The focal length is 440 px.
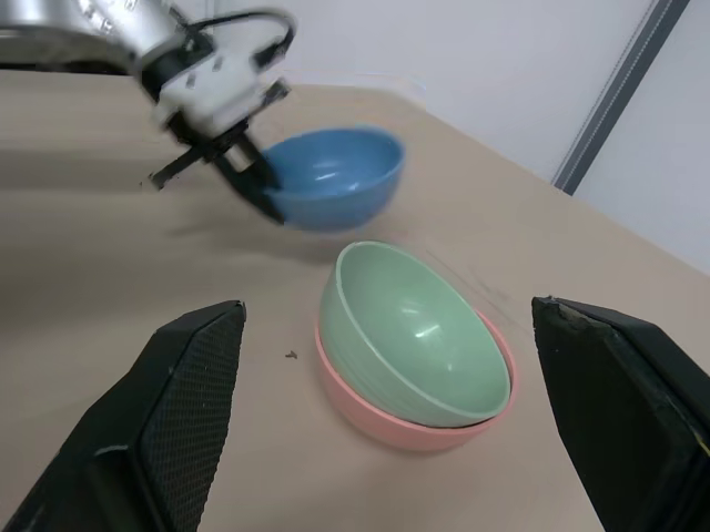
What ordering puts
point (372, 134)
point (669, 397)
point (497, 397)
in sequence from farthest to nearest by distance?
point (372, 134)
point (497, 397)
point (669, 397)

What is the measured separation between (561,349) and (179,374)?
70 millimetres

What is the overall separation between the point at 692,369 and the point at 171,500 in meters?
0.079

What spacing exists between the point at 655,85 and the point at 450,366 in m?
0.873

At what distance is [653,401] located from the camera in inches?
2.40

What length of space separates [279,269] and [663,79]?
0.885 m

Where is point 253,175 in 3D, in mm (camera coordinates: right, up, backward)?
(-74, 70, -339)

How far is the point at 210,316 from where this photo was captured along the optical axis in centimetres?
8.5

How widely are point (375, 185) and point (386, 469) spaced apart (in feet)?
0.647

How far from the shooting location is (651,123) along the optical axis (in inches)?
33.19

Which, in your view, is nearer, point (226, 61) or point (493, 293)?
point (226, 61)

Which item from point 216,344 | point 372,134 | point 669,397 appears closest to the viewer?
point 669,397

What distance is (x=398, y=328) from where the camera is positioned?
296 millimetres

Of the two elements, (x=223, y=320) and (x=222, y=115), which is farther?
(x=222, y=115)

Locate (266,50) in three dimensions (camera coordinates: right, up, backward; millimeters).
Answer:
(-59, 153, -309)

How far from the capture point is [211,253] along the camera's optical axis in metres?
0.362

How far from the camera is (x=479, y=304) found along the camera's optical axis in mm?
404

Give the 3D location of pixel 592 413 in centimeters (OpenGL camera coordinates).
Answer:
(4.2, -2.5, -7.4)

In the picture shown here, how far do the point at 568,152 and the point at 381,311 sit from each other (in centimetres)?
80.8

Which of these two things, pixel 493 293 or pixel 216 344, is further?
pixel 493 293

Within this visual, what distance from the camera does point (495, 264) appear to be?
0.472 m

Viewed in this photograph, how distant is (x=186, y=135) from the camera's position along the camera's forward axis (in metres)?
0.308

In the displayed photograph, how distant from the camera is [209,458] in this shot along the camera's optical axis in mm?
77
